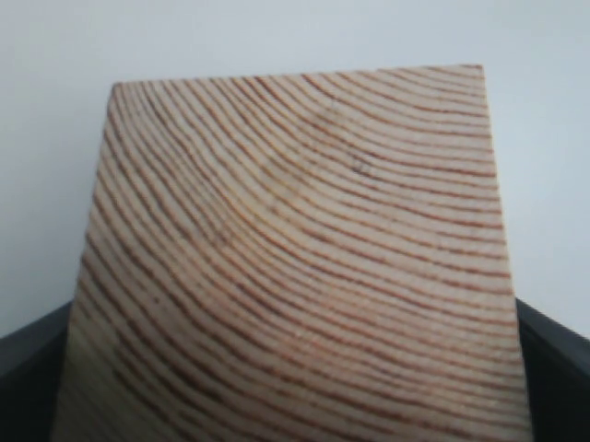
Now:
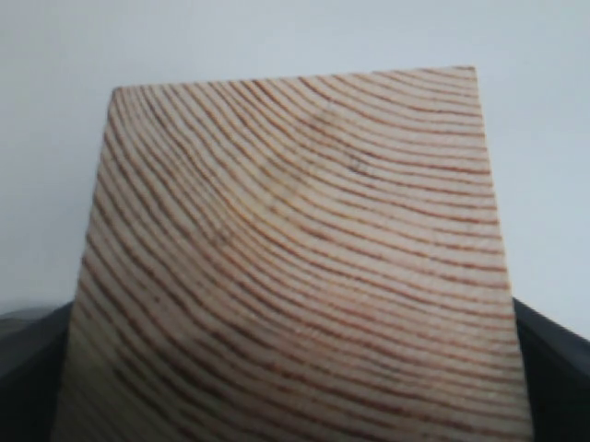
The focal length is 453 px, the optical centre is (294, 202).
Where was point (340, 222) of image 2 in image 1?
moved
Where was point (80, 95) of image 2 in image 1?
out of view
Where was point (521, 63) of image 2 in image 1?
out of view
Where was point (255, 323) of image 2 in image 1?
moved
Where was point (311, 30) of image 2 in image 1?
out of view
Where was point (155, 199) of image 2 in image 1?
moved
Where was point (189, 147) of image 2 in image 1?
moved
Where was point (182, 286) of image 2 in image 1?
moved
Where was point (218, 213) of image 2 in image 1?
moved
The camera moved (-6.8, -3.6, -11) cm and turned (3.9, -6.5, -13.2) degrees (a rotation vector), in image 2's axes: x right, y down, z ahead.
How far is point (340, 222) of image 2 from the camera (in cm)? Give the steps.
Same point in image 1: it moved, so can't triangulate
Estimated depth: about 7.5 cm
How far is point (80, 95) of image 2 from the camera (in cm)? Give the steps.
Same point in image 1: out of view, so can't triangulate
Estimated depth: about 37.5 cm
